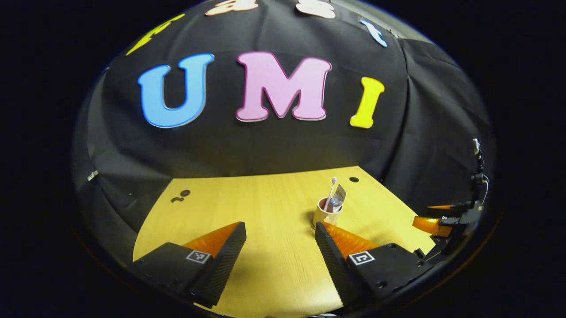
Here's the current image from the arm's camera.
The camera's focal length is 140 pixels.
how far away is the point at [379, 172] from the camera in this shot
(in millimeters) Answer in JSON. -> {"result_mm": 787}
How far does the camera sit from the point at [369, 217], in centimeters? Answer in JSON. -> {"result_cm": 40.5}
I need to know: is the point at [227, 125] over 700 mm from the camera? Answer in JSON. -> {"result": false}
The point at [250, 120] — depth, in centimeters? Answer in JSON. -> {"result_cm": 48.0}
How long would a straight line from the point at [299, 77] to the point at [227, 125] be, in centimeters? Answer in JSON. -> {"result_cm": 32.4}
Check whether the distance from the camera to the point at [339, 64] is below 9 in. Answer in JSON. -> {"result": false}
